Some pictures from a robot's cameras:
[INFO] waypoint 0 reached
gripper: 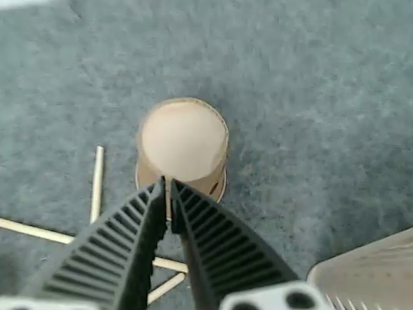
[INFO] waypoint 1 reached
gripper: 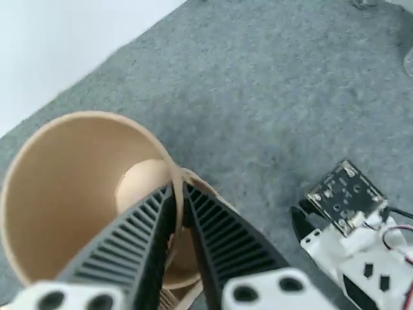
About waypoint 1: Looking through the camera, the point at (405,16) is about 425 millimetres away.
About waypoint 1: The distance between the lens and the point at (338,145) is 361 millimetres.
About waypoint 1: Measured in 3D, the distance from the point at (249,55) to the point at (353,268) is 294 millimetres.
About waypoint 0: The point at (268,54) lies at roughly 354 millimetres from the camera.
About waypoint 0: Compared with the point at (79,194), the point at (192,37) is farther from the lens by 54 millimetres.
